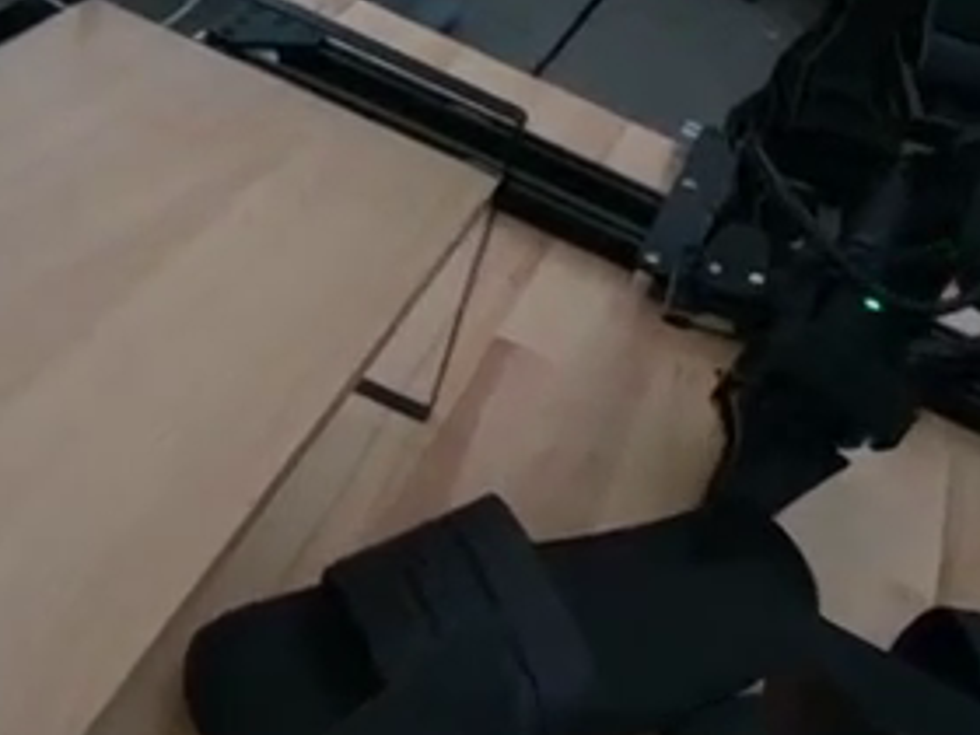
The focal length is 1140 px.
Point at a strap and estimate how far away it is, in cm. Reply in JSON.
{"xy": [446, 582], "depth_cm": 45.0}
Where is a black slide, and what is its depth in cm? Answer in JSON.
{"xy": [631, 617], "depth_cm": 49.7}
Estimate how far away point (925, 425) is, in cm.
72.7
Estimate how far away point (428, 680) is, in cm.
8.7
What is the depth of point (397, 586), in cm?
44.7
